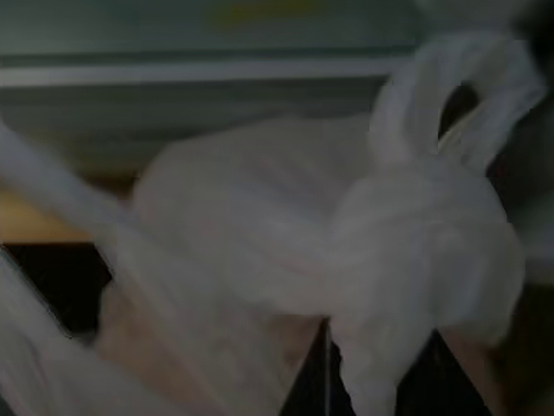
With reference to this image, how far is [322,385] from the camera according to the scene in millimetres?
75

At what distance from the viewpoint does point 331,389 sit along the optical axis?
7.5cm

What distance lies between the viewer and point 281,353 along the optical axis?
111 millimetres

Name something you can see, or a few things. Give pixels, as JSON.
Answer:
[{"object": "white plastic bag", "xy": [294, 273]}]

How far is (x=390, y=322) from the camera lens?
0.255 ft
